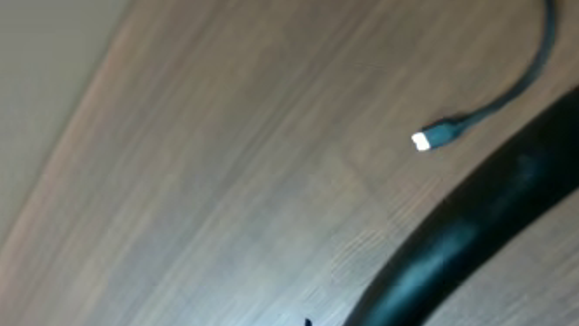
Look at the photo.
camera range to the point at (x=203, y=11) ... 20.5 inches
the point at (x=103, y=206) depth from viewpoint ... 23.8 inches
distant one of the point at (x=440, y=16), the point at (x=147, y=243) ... the point at (x=147, y=243)
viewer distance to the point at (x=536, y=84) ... 13.2 inches
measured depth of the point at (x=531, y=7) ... 13.3 inches
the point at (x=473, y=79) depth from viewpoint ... 14.2 inches
